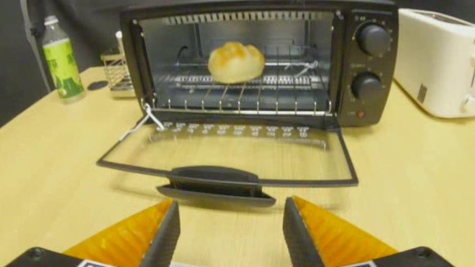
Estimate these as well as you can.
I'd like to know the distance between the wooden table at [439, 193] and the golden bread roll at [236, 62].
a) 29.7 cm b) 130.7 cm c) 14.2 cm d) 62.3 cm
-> a
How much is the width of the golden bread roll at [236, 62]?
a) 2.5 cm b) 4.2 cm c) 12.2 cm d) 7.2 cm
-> d
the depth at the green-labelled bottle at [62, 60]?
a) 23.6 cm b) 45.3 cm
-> b
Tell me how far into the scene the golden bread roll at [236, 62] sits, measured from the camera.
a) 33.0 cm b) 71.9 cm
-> a
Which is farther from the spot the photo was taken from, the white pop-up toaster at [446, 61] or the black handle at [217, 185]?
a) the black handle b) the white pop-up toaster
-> b
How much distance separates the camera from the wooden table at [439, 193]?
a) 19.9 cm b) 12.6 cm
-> a
